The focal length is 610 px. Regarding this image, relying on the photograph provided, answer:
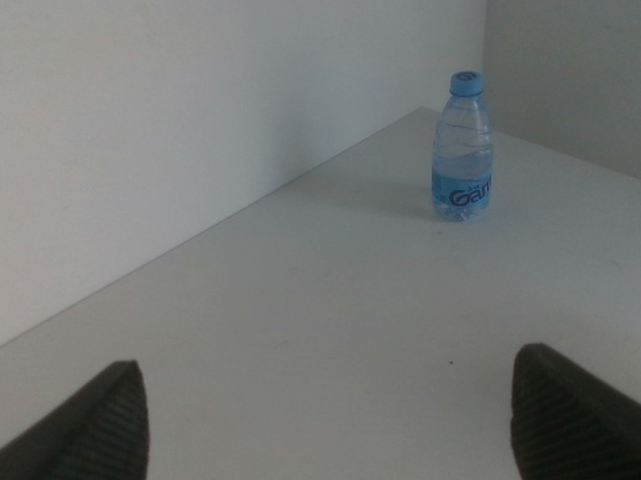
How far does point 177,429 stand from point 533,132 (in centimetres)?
72.4

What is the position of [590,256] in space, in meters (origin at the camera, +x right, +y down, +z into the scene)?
(0.274, 0.017, 0.627)

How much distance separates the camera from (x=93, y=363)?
590 millimetres

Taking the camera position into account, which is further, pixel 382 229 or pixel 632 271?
pixel 382 229

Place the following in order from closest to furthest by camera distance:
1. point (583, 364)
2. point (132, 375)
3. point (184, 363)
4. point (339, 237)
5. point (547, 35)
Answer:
1. point (132, 375)
2. point (583, 364)
3. point (184, 363)
4. point (339, 237)
5. point (547, 35)

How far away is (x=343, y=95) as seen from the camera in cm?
78.9

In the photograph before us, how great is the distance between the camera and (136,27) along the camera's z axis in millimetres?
558

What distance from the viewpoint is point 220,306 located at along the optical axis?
0.63 m

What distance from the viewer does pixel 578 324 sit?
56.2 centimetres

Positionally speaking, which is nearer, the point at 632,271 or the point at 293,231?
the point at 632,271

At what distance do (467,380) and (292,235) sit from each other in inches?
10.88

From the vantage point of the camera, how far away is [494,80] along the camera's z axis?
978mm

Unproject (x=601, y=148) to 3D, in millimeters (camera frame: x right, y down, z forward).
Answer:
(407, -132, 897)

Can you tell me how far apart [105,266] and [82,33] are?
0.24 meters

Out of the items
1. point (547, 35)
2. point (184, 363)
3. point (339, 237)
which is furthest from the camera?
point (547, 35)

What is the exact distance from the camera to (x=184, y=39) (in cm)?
59.6

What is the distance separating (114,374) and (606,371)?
0.50 meters

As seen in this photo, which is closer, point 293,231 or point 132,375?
point 132,375

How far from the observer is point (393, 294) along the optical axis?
0.62m

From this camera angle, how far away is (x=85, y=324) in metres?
0.64

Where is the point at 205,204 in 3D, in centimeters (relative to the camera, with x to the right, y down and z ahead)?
(-13.3, -4.2, 70.9)

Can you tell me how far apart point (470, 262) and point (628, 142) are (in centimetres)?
38.0

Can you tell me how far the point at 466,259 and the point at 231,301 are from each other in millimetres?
250
